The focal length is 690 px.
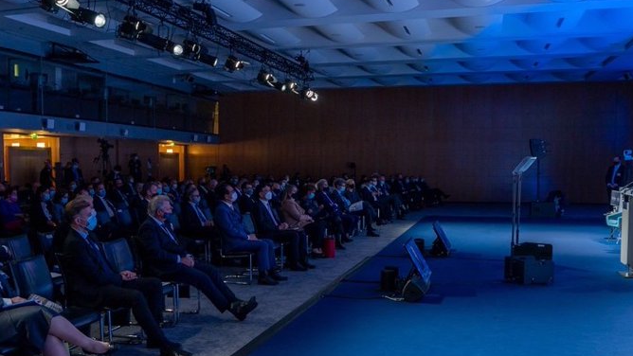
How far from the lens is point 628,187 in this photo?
45.2ft

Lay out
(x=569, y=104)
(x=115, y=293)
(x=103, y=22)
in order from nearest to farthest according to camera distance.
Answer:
(x=115, y=293)
(x=103, y=22)
(x=569, y=104)

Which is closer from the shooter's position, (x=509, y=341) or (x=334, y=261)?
(x=509, y=341)

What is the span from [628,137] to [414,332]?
1908 centimetres

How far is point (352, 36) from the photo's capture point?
15232 millimetres

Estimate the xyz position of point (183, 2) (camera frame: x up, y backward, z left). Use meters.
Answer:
(2.90, -11.51, 2.22)

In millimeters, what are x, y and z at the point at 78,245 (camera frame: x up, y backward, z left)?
(-521, -5166, 1838)

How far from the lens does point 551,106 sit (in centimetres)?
2324

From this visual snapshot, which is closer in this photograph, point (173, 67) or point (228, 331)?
point (228, 331)

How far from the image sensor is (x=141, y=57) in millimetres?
17347

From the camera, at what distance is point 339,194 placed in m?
13.5

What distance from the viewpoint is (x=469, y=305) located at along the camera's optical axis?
23.9 ft

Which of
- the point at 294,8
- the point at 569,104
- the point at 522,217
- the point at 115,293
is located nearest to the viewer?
the point at 115,293

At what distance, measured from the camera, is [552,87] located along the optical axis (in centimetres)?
2320

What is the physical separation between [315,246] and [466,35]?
21.4 feet

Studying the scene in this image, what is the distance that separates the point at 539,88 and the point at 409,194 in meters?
6.32

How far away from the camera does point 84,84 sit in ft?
58.0

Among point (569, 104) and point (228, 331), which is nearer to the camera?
point (228, 331)

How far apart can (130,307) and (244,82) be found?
18.3 metres

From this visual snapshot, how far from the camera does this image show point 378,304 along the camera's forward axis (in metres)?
7.29

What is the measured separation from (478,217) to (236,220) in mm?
11387

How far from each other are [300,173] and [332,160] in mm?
1247

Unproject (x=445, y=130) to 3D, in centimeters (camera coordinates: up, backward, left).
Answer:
(161, -2408, -443)
